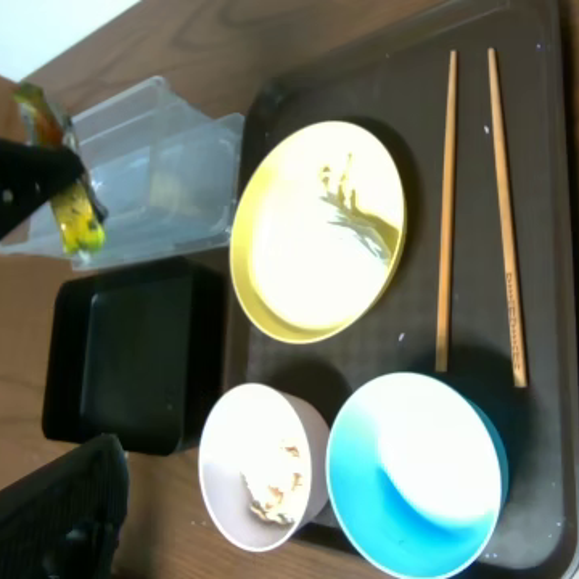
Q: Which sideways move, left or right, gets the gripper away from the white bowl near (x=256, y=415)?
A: right
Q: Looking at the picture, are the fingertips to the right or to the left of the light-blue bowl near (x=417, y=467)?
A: left
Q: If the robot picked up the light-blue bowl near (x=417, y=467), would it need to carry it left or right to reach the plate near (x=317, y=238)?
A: left
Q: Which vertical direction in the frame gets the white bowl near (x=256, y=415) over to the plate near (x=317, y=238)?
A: up
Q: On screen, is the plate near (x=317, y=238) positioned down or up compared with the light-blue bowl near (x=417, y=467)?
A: up
